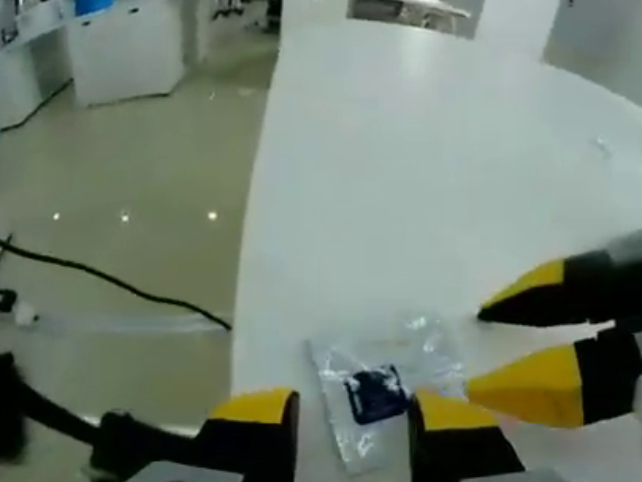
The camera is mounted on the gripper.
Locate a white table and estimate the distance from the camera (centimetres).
(466,160), 26.1 cm
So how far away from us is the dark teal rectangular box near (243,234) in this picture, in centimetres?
not in view
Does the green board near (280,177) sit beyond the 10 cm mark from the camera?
no green board in view
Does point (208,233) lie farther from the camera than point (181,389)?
yes
